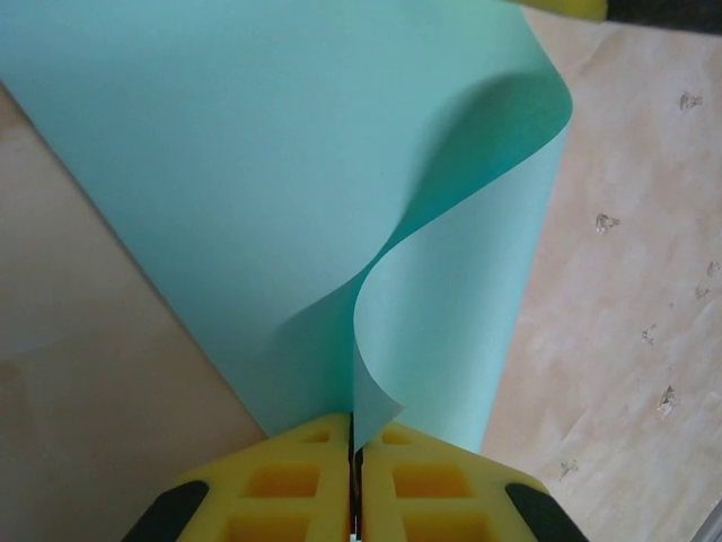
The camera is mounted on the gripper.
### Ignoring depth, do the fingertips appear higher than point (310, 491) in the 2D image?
yes

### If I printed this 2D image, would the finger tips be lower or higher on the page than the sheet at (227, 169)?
lower

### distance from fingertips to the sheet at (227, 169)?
approx. 6.0cm

